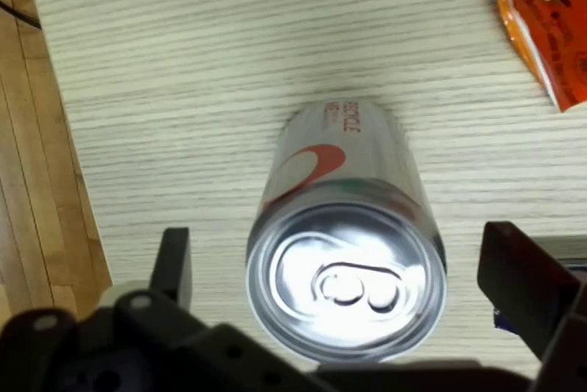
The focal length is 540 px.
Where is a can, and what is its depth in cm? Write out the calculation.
Pixel: (345, 259)
Endpoints: (250, 231), (438, 231)
Size in the image = 438 - 250 = 188 px
True size: about 5.0 cm
Distance = focal length * true size / size in the image = 540 * 5.0 / 188 = 14.4 cm
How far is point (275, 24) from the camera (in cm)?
22.5
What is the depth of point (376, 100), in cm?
23.0
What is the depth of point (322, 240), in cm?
14.4
